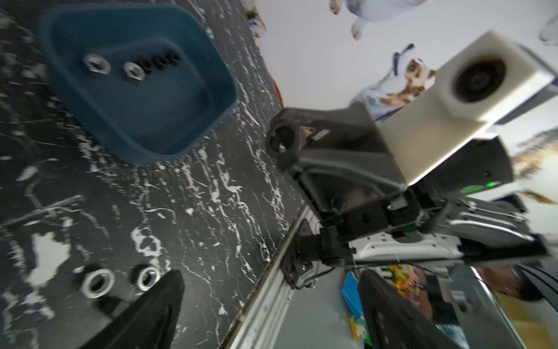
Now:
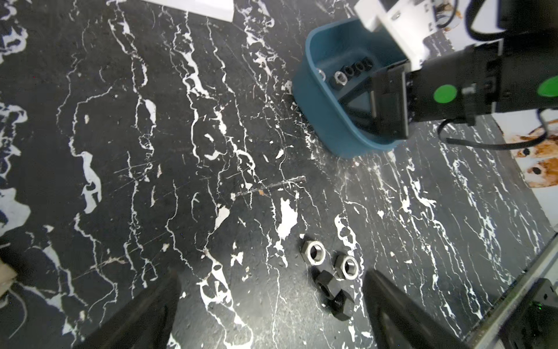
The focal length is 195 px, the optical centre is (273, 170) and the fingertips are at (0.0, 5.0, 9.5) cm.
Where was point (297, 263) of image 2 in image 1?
[72, 304]
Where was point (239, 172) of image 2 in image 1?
out of view
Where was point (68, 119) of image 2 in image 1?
out of view
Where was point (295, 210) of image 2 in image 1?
[64, 242]
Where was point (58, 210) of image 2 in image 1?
out of view
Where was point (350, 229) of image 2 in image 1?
[153, 237]
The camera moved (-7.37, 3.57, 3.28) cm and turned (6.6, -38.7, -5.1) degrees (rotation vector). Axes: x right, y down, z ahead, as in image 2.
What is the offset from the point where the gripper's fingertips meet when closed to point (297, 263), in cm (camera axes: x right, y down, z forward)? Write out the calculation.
Match in image 1: (72, 304)
Lens distortion: small
Without the rotation = (72, 304) rotated by (-6.6, 38.7, 5.1) degrees = (235, 280)
Parallax in x = 235 − 297 = -62 px
Pixels from centre = 235 − 273 = -38 px
Depth = (focal length × move right − pixels from centre × move ahead) ÷ parallax = (195 × (-7.37) − (-38) × 3.28) ÷ (-62) = (-1437.15 − (-124.64)) ÷ (-62) = -1312.51 ÷ (-62) = 21.2 cm
Right of the camera ≈ 2.7 cm
Down from the camera ≈ 9.5 cm
From the fingertips = (right, down, depth) − fingertips = (2.7, 9.5, 21.2) − (0.0, 5.0, 9.5) = (2.7, 4.5, 11.7) cm
Between the fingers? no
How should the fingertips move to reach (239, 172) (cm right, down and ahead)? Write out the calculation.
Match in image 1: out of view, so can't triangulate
Depth by eye ≈ 21.9 cm
Right of the camera = (x − centre x) × depth ÷ focal length = (239 − 273) × 21.9 ÷ 195 = -3.8 cm
Down from the camera = (y − centre y) × depth ÷ focal length = (172 − 170) × 21.9 ÷ 195 = 0.2 cm
From the fingertips = (right, down, depth) − fingertips = (-3.8, 0.2, 21.9) − (0.0, 5.0, 9.5) = (-3.8, -4.8, 12.4) cm
Between the fingers? no
